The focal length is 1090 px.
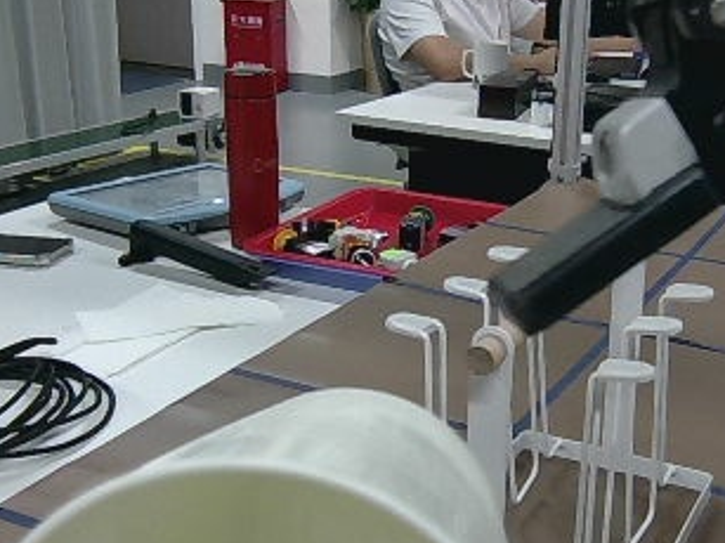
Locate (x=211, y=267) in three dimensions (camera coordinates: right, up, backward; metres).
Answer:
(-0.174, 0.004, -1.288)

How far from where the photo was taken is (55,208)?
1508mm

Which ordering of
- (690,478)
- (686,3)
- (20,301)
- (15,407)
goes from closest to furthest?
(686,3)
(690,478)
(15,407)
(20,301)

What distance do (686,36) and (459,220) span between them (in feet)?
4.223

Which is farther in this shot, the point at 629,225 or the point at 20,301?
the point at 20,301

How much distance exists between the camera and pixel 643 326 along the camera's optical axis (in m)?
0.551

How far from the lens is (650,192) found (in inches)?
6.73

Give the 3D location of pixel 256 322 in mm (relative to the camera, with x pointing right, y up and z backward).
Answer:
(-111, -54, -1167)

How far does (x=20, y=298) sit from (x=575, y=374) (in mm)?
656

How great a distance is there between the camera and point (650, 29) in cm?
17.2

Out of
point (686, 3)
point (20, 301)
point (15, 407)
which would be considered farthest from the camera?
point (20, 301)

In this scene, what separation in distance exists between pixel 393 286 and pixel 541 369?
37.0 centimetres

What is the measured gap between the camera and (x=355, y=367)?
0.878 meters

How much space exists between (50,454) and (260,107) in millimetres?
569

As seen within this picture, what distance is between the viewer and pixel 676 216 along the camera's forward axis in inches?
6.72

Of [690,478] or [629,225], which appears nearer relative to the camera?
[629,225]

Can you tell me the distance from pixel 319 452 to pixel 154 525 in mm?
45

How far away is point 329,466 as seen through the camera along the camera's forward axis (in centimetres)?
15.9

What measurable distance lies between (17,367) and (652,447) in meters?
0.596

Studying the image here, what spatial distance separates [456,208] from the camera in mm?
1472

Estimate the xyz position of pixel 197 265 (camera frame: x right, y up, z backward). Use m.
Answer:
(-0.192, 0.007, -1.304)

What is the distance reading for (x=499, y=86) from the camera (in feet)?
7.180
